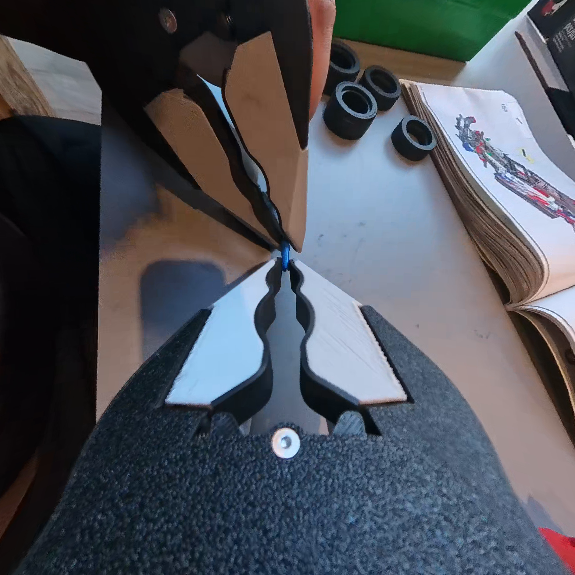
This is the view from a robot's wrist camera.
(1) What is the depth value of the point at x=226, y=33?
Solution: 8.9 centimeters
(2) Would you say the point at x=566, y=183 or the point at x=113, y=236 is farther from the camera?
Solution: the point at x=566, y=183
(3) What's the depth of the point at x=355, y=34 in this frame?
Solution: 26.4 centimeters
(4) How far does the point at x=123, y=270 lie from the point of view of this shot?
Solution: 14.4 centimeters
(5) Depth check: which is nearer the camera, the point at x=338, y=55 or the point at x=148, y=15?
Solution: the point at x=148, y=15
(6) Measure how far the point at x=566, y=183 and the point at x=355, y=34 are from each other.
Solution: 29.6 centimeters
